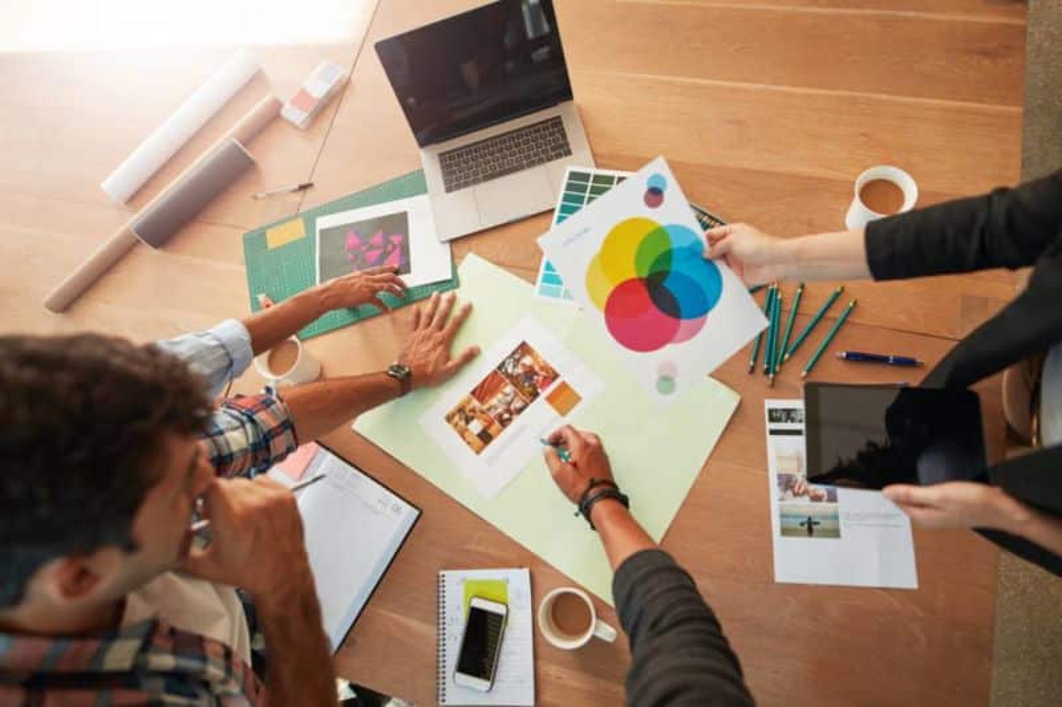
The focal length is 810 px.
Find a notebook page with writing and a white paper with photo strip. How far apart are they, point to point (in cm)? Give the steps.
Notebook page with writing: pixel (348, 537), depth ≈ 127.7 cm
White paper with photo strip: pixel (830, 519), depth ≈ 118.5 cm
Gap across the image ≈ 73.1 cm
Depth gap = 127.7 - 118.5 = 9.2 cm
Total distance = sqrt(gap across the image^2 + depth gap^2) = sqrt(73.1^2 + 9.2^2) = 73.7 cm
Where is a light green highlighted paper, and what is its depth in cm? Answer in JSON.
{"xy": [609, 414], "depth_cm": 128.2}
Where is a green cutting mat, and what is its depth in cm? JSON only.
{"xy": [302, 259], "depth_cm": 150.8}
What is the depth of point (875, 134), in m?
1.38
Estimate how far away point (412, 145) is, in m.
1.53
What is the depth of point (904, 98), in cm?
139.3
